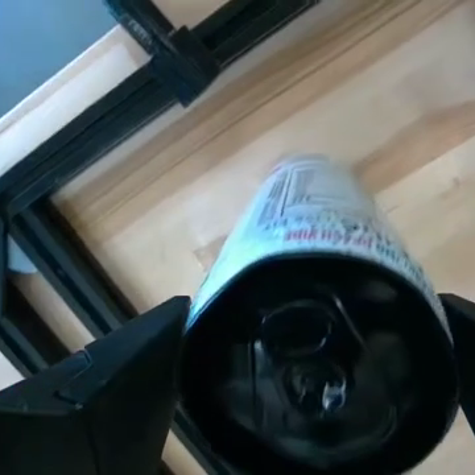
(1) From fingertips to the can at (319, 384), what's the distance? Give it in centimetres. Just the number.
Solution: 2.9
